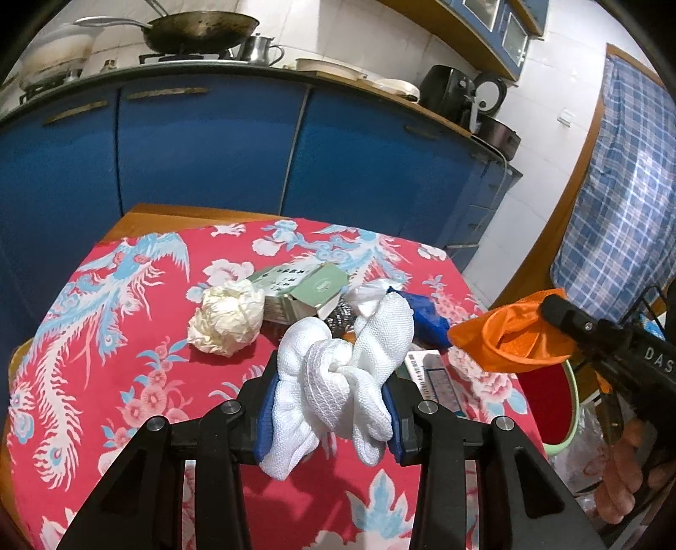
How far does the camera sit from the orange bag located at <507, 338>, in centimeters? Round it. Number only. 14
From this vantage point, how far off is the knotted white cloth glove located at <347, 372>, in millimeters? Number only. 85
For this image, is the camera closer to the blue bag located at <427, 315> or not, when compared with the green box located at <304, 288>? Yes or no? No
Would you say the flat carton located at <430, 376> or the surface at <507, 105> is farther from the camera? surface at <507, 105>
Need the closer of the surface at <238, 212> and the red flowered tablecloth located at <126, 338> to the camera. red flowered tablecloth located at <126, 338>
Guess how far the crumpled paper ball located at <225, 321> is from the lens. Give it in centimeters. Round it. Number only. 17
